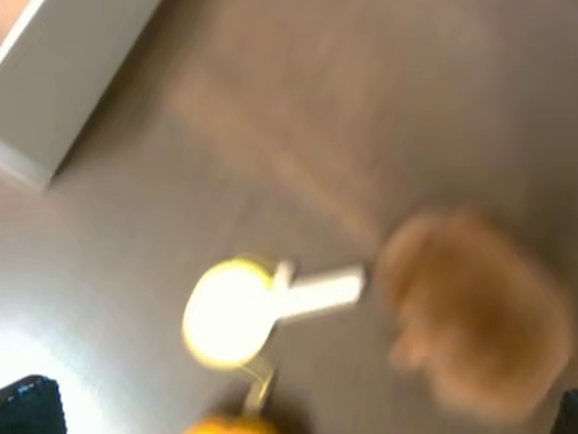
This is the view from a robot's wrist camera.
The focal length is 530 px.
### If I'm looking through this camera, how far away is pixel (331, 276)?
Looks like 32.2 centimeters.

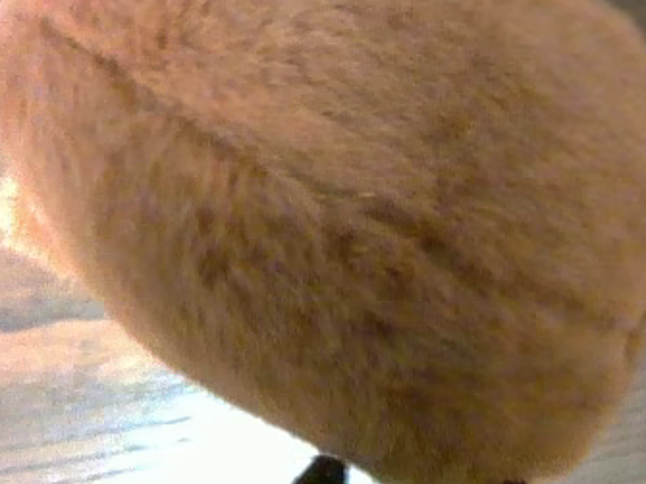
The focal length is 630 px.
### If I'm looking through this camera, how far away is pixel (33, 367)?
Looks like 16.3 centimeters.

